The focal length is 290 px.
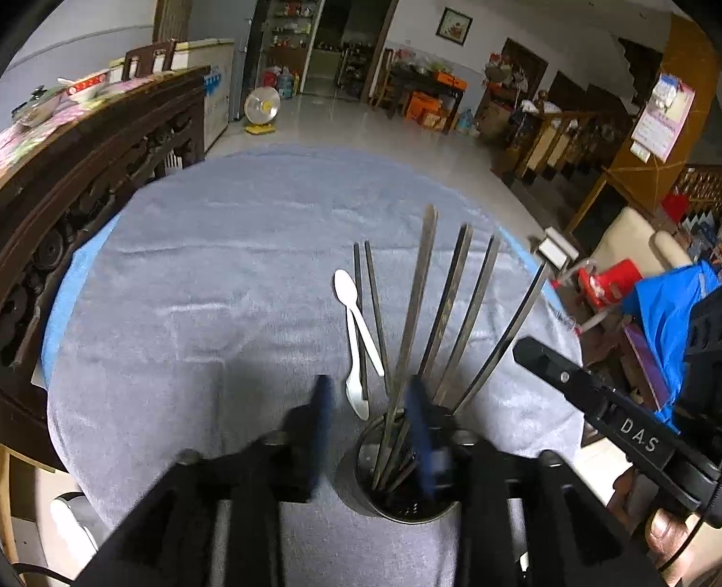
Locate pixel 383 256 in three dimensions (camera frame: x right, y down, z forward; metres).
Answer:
(0.034, -0.058, 0.456)

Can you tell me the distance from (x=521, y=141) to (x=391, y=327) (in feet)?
11.040

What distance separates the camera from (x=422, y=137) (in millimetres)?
3189

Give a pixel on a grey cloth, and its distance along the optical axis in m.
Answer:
(225,278), 0.357 m

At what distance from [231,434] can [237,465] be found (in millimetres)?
215

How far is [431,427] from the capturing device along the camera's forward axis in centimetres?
8.4

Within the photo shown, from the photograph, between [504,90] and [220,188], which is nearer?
[220,188]

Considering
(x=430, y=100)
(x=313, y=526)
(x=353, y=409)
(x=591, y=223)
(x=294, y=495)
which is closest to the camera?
(x=294, y=495)

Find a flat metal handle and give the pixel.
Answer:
(415,306)

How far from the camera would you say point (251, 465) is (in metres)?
0.064

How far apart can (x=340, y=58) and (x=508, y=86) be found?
2.856 meters

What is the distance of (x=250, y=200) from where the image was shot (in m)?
0.479

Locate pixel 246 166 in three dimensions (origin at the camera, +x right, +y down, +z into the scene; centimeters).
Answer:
(-24.9, -27.7, 55.8)

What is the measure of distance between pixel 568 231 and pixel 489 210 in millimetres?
714

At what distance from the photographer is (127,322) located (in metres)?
0.273

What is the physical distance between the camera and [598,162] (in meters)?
2.388

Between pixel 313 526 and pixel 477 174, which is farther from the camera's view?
pixel 477 174

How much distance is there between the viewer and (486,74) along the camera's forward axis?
3.412m

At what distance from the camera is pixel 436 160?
271.4 centimetres

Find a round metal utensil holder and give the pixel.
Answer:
(401, 510)
